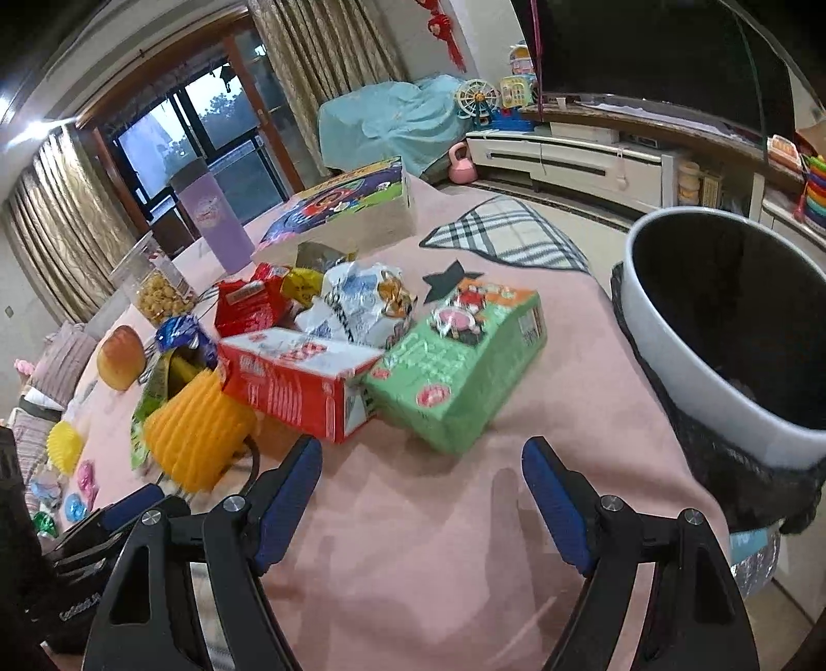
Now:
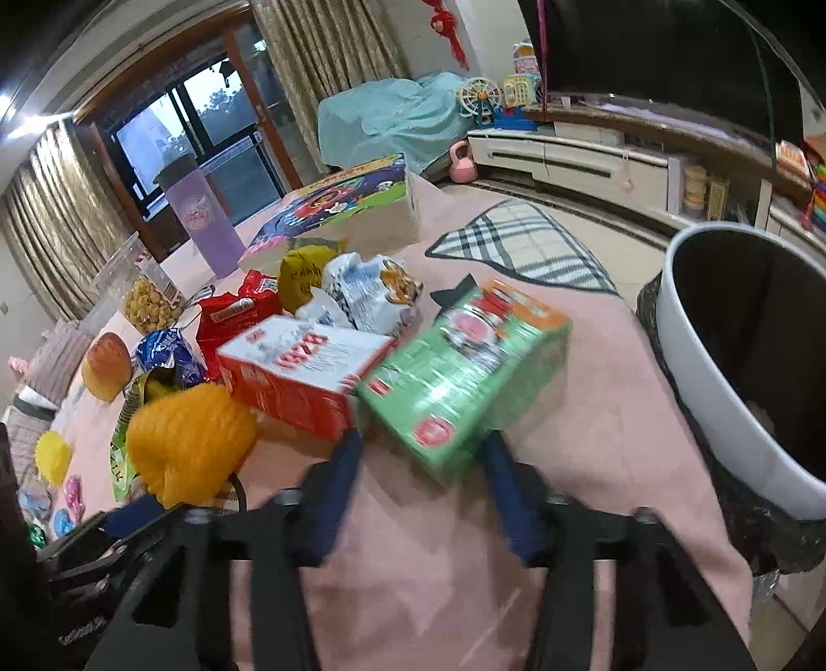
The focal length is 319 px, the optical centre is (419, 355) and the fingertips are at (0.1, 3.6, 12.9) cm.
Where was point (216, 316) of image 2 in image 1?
[231, 297]
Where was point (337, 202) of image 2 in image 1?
[341, 202]
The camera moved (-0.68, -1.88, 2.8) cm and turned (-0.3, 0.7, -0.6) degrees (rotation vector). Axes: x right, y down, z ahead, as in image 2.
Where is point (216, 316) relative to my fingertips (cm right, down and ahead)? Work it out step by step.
Same point in image 1: (231, 297)
Lens distortion: too large to triangulate
Estimated depth: about 17.7 cm
Right of the camera: about -13.4 cm
Down from the camera: about -2.5 cm
From the fingertips = (right, down, depth) - fingertips = (-13.4, -2.5, 17.7) - (0.1, 3.6, 12.9) = (-13.5, -6.1, 4.8) cm
Between the fingers? no
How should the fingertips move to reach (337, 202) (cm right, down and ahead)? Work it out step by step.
Same point in image 1: (341, 202)
Lens distortion: too large to triangulate
Estimated depth: about 27.9 cm
Right of the camera: about -8.0 cm
Down from the camera: about -14.9 cm
From the fingertips = (right, down, depth) - fingertips = (-8.0, -14.9, 27.9) - (0.1, 3.6, 12.9) = (-8.1, -18.5, 15.0) cm
Between the fingers? no
